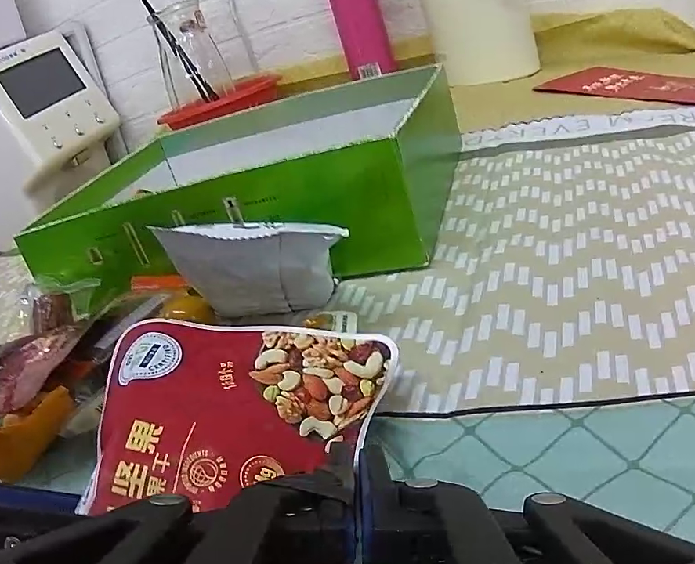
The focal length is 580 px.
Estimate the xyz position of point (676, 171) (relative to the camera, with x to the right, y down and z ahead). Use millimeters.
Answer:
(203, -71, 318)

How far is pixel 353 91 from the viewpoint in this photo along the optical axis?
1.536 feet

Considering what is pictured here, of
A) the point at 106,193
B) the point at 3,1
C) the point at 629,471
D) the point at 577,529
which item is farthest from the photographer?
the point at 3,1

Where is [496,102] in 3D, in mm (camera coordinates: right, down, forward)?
(155, -190, 582)

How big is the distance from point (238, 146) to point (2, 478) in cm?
37.1

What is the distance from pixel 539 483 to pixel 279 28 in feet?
2.706

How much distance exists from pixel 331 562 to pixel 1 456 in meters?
0.195

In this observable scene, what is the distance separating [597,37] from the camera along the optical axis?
2.237 ft

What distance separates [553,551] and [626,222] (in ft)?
0.830

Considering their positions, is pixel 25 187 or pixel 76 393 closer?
pixel 76 393

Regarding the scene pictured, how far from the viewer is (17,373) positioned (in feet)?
0.829

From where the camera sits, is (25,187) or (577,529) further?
(25,187)

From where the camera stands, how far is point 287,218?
0.301 m

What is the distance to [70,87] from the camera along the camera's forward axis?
88.3 centimetres

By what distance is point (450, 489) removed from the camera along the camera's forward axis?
94 millimetres

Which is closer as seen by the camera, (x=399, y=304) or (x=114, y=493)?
(x=114, y=493)

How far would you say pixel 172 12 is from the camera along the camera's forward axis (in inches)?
28.24

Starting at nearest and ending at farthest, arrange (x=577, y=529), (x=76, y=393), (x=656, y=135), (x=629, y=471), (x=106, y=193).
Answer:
(x=577, y=529), (x=629, y=471), (x=76, y=393), (x=656, y=135), (x=106, y=193)

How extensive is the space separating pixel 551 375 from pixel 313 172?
0.150 m

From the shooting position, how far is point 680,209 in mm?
281

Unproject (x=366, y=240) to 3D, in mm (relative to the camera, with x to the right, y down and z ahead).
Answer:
(10, -21, 297)

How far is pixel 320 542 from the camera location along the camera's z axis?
0.091 metres
